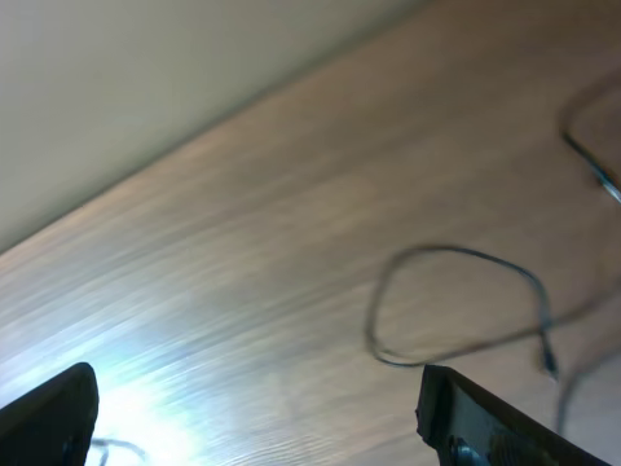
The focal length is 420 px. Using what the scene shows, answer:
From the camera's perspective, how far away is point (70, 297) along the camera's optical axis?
485mm

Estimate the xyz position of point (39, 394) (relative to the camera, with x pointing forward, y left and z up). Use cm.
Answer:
(7.0, 4.9, -2.9)

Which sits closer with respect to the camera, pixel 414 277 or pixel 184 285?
pixel 414 277

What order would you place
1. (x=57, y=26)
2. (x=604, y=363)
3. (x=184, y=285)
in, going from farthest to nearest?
(x=184, y=285) > (x=604, y=363) > (x=57, y=26)

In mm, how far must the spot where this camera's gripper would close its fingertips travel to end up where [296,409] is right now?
345

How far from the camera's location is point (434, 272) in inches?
16.31

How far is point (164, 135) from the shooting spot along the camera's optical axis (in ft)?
1.598

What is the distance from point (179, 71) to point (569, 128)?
382 millimetres

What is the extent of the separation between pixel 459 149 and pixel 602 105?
0.128 meters

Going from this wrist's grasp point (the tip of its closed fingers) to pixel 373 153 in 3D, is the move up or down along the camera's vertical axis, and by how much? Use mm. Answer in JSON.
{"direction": "up", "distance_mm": 118}

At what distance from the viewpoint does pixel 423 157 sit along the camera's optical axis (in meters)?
0.439

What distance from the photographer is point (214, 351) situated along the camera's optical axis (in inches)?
17.23

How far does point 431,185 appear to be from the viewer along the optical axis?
16.98 inches

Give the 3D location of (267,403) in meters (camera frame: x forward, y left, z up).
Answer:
(0.417, 0.044, -0.170)

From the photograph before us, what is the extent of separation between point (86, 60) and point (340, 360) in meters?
0.364

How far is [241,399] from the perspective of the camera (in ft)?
1.386

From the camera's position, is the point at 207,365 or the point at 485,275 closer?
the point at 485,275

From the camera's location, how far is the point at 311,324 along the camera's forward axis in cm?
42.5

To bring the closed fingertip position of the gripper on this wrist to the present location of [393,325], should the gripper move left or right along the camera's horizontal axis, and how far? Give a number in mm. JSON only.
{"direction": "right", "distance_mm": 89}

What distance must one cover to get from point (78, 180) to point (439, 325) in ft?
1.423

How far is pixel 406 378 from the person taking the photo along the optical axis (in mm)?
399

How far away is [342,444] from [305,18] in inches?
16.83

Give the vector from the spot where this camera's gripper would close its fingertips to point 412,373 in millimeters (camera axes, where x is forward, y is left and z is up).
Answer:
(305, -103, -95)

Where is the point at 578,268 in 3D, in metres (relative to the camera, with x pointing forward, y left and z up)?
(0.392, -0.233, -0.031)

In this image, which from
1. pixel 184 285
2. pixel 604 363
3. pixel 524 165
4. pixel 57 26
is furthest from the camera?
pixel 184 285

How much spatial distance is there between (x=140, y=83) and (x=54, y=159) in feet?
0.440
